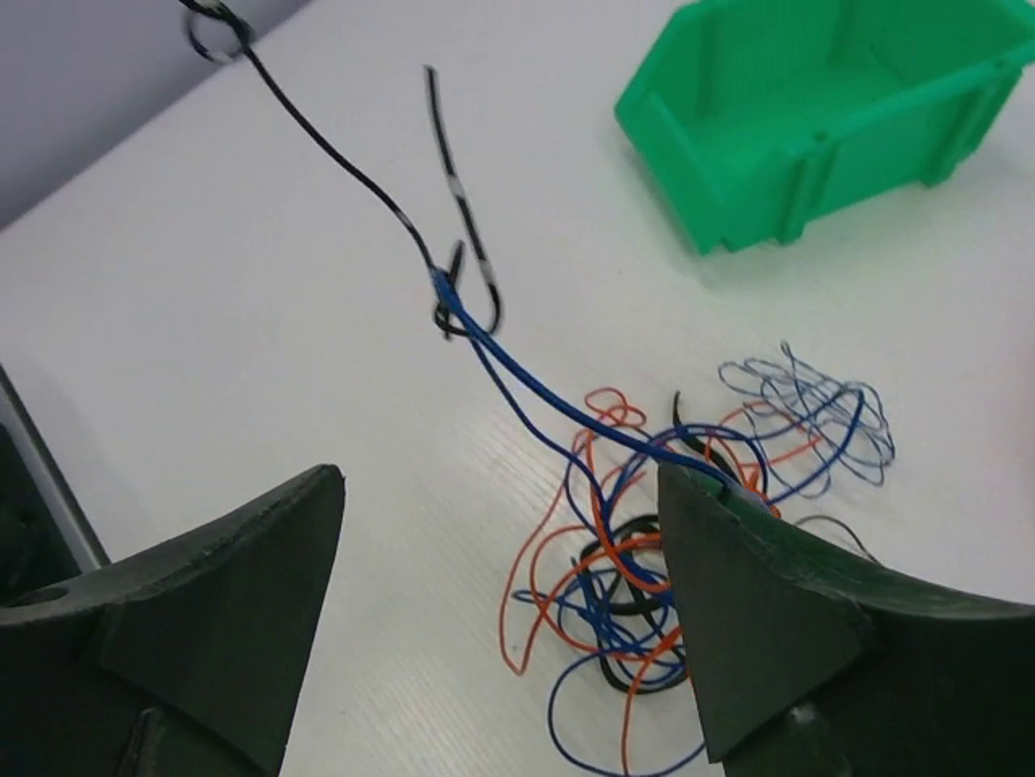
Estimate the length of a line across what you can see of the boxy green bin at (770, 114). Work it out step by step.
True size ≈ 18.7 cm
Edges: (623, 126), (988, 126)
Size in the image = 988 − 623 = 365 px
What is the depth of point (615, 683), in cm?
27.5
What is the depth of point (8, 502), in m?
0.351
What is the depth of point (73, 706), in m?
0.061
